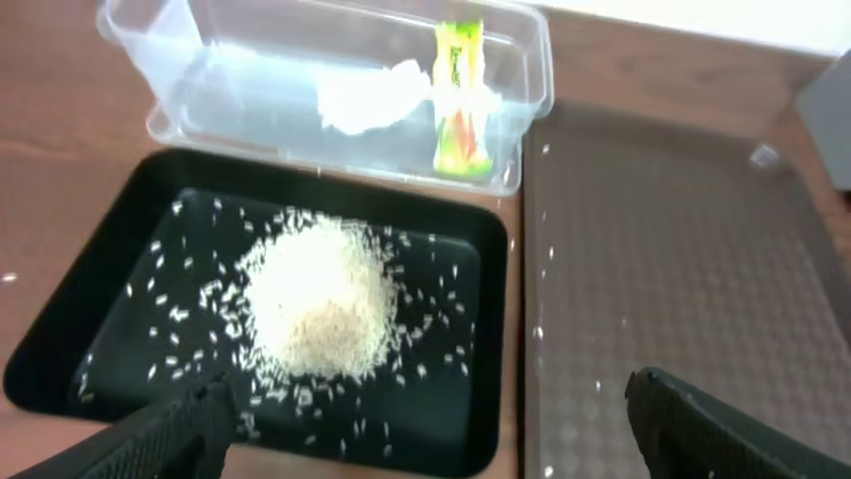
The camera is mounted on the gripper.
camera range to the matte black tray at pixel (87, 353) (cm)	27.1
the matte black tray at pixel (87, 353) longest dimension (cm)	27.5
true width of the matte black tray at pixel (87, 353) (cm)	17.0
